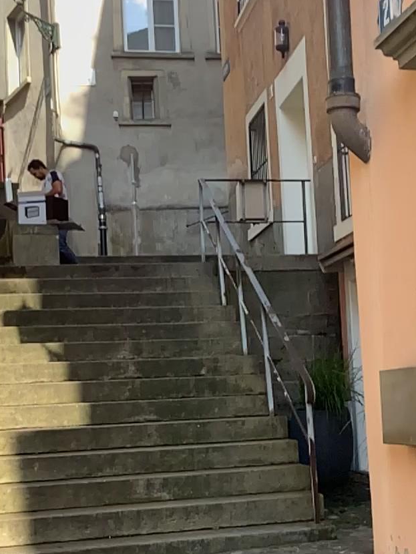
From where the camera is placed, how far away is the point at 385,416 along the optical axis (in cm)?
400

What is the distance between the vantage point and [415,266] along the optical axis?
4.13m

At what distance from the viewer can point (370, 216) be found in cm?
418

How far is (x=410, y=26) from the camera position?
11.2ft
